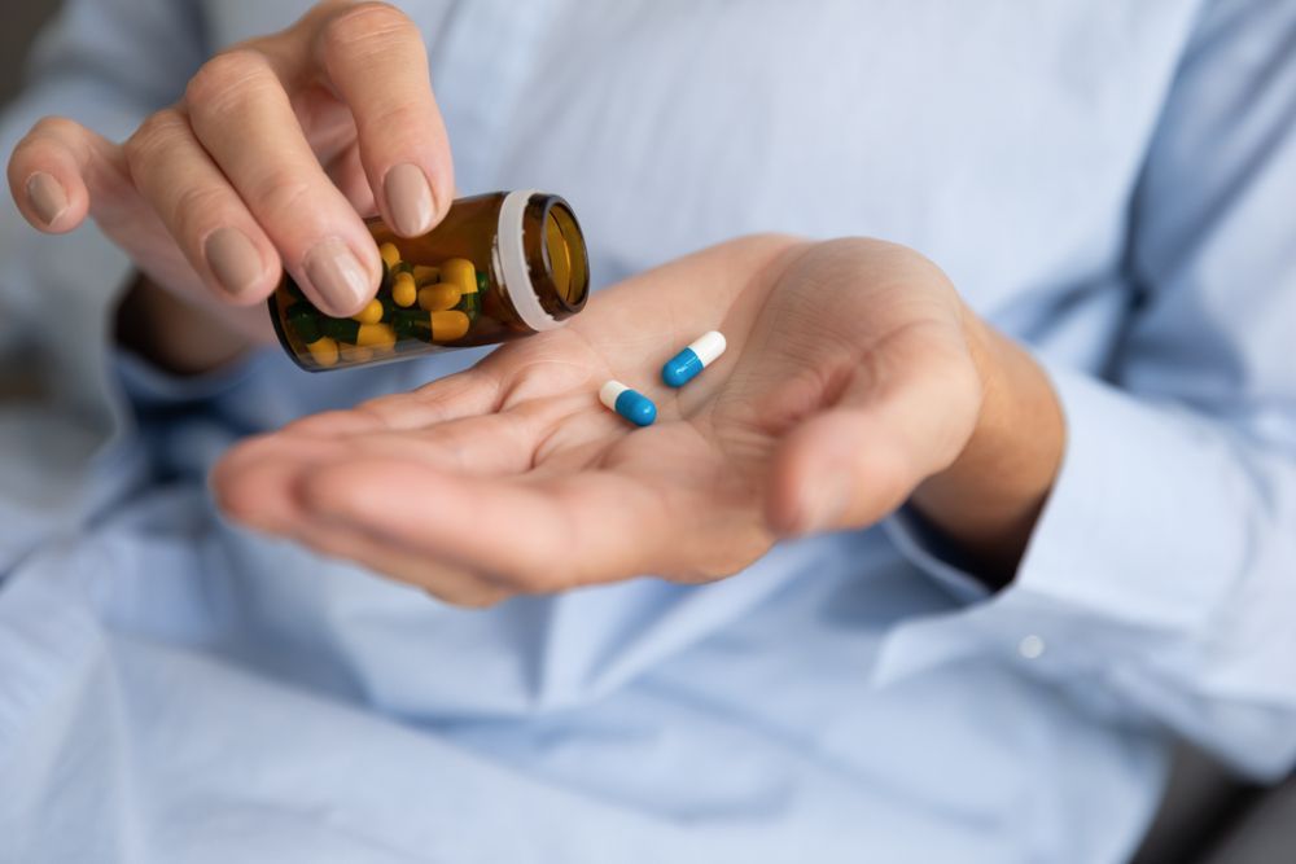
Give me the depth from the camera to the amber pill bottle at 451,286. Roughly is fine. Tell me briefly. 30 cm.
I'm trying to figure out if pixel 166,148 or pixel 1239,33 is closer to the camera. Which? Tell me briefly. Should be pixel 166,148.
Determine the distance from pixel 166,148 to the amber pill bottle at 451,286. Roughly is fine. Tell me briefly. Best guess: 7 cm.
